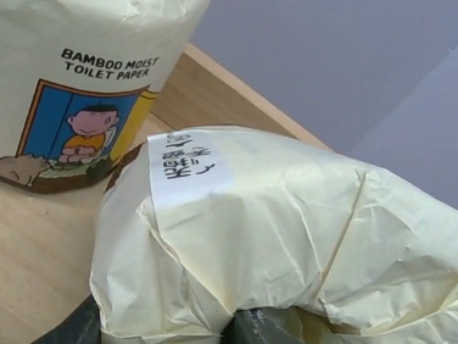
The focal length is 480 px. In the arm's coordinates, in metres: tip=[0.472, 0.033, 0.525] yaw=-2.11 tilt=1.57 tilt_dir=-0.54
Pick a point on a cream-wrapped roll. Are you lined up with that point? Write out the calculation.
Cream-wrapped roll: pixel (50, 37)
Where the gripper would land if lowered vertically: (170, 291)
Error right in the image ≈ -0.056 m
Error up in the image ≈ 0.083 m
Image right, in the arm's axes = (cos(yaw), sin(yaw)) = (cos(-2.11), sin(-2.11)) = (-0.513, -0.858)
Image up, in the arm's axes = (-sin(yaw), cos(yaw)) = (0.858, -0.513)
Move = error right * image right + error up * image up = -0.056 * (-0.513, -0.858) + 0.083 * (0.858, -0.513) = (0.100, 0.005) m
Goal = tip + move = (0.472, 0.033) + (0.100, 0.005) = (0.572, 0.038) m
Length of the move = sqrt(0.100^2 + 0.005^2) = 0.100 m
Lined up (within 0.02 m)? 0.100 >= 0.02, so no
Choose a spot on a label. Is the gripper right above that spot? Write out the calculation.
Label: pixel (188, 168)
Where the gripper would land if lowered vertically: (170, 291)
Error right in the image ≈ -0.010 m (measured in the arm's xy plane; from this camera angle, the point appears right of the landing spot)
Error up in the image ≈ 0.019 m
Image right, in the arm's axes = (cos(yaw), sin(yaw)) = (cos(-2.11), sin(-2.11)) = (-0.513, -0.858)
Image up, in the arm's axes = (-sin(yaw), cos(yaw)) = (0.858, -0.513)
Move = error right * image right + error up * image up = -0.010 * (-0.513, -0.858) + 0.019 * (0.858, -0.513) = (0.021, -0.001) m
Goal = tip + move = (0.472, 0.033) + (0.021, -0.001) = (0.493, 0.032) m
Length of the move = sqrt(0.021^2 + (-0.001)^2) = 0.021 m
Lined up (within 0.02 m)? 0.021 >= 0.02, so no
